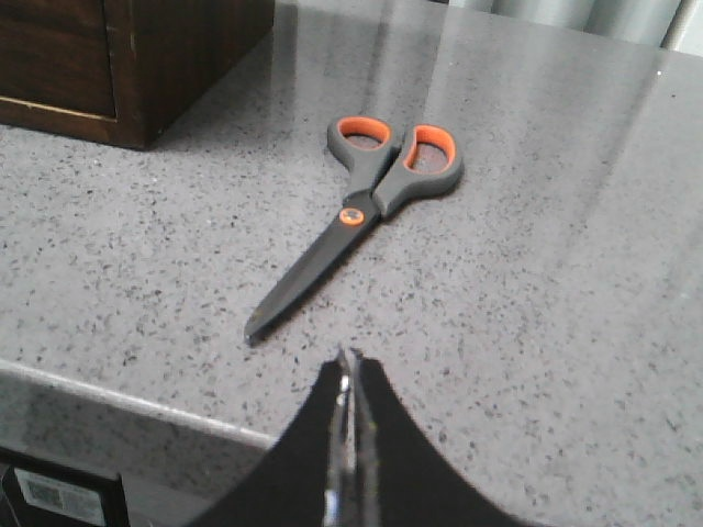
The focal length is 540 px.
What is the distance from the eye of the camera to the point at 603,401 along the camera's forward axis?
7.47 inches

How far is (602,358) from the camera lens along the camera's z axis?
0.206m

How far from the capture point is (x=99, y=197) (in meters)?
0.234

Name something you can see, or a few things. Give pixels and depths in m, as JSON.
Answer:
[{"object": "scissors", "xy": [367, 208], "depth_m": 0.247}]

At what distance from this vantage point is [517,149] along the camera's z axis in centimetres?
34.7

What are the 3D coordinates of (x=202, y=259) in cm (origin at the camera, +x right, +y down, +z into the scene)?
(-5.7, 0.3, 21.2)

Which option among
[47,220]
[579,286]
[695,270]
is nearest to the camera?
[47,220]

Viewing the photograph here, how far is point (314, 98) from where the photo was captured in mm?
362

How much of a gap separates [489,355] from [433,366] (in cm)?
2.4

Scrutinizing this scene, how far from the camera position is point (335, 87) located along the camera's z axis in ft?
1.262

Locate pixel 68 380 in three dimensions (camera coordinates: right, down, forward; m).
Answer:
(-0.082, 0.038, 0.161)

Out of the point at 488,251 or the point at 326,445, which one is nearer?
the point at 326,445

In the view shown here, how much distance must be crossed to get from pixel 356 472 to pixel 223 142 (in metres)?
0.226

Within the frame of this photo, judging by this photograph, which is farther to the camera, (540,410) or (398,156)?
(398,156)

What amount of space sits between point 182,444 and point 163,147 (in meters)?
0.166

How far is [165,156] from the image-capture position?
0.882 ft

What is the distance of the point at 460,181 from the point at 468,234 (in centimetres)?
5.2

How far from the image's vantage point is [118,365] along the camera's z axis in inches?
6.59
